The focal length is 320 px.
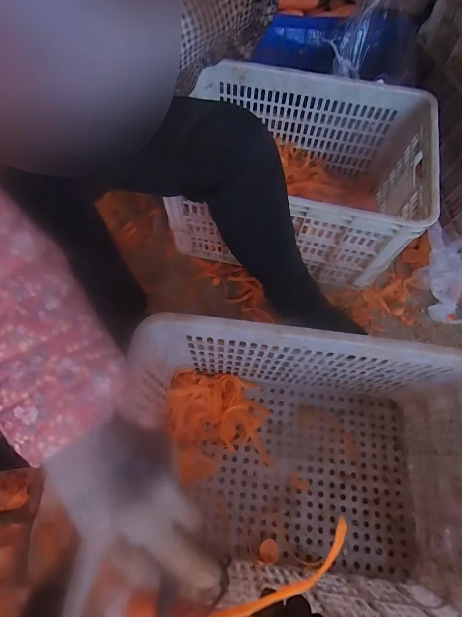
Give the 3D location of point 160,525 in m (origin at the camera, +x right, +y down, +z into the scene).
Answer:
(-0.045, 0.138, 0.200)

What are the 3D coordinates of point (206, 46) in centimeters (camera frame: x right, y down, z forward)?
(-2.6, -28.5, 34.3)

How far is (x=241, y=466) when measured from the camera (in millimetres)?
599

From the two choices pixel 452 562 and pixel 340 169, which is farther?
pixel 340 169

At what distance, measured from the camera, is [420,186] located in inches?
22.73

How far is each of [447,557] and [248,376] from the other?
41.7 centimetres

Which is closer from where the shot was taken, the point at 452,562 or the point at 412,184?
the point at 452,562

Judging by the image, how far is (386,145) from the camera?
0.696 meters

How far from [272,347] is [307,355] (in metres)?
0.060

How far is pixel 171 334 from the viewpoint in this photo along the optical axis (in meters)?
0.459

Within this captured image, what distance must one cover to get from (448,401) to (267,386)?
31.7 centimetres

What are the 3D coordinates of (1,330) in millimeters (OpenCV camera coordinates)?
(-151, 15, 207)

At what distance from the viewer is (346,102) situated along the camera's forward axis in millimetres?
627

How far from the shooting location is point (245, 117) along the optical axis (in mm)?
375

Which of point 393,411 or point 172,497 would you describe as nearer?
point 172,497

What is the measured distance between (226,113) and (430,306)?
0.639m

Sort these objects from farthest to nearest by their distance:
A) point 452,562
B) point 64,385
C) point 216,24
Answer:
point 452,562 → point 216,24 → point 64,385

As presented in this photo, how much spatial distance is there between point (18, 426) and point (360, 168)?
829 millimetres

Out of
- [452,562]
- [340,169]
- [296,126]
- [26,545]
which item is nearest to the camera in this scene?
[452,562]

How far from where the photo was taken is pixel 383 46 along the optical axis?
2.275 feet

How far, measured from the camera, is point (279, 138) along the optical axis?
2.382ft

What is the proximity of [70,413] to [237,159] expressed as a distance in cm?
34.2

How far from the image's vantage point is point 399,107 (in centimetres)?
62.9
